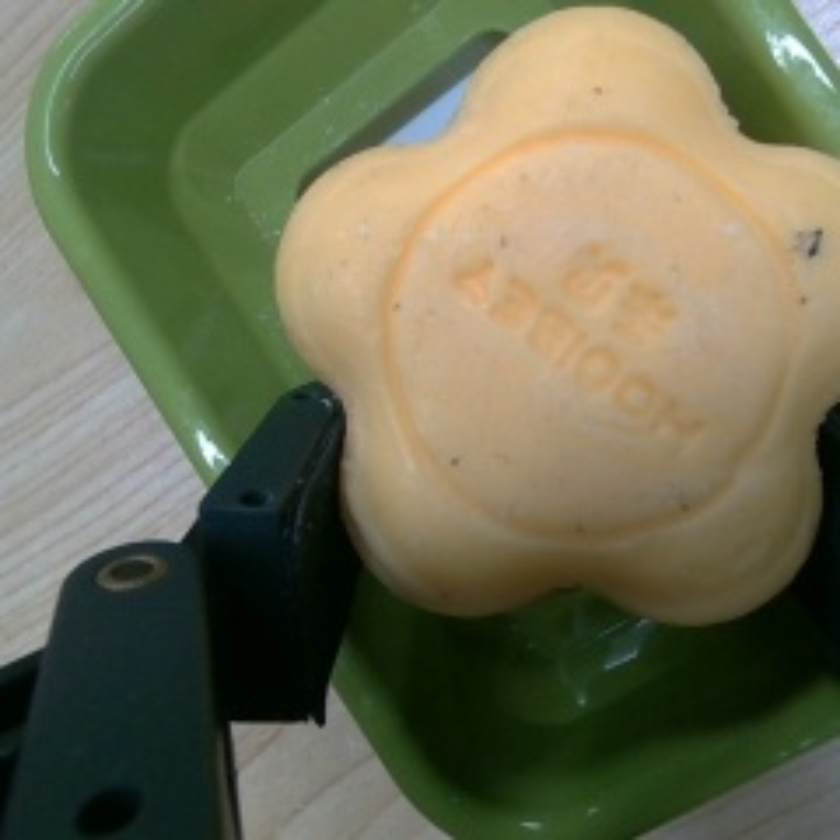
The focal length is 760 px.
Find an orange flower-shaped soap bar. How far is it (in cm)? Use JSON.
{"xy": [596, 285], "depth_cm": 6.3}
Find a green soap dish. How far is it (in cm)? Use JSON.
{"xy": [565, 719], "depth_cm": 11.4}
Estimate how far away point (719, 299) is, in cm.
6.2
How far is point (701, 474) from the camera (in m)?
0.065
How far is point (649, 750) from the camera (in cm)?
9.7
